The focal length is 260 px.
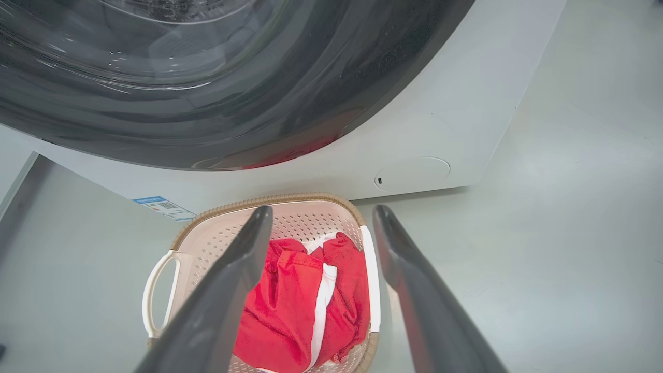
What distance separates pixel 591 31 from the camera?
0.46 m

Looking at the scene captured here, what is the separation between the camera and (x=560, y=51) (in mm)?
463

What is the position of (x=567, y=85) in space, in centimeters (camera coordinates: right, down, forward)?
(40.4, -20.7, 42.3)

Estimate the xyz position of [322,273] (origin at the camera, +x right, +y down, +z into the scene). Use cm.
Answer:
(-1.4, 9.1, 34.5)

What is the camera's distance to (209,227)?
36.9 centimetres

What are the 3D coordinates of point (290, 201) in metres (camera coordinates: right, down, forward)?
(-0.060, -0.005, 0.357)

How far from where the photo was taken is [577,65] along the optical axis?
0.44 metres

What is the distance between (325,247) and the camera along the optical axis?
38.1 centimetres

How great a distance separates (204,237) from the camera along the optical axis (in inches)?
14.42

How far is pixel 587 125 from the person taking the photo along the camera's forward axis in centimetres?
37.8

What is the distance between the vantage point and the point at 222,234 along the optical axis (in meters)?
0.39

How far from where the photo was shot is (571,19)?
49.3cm
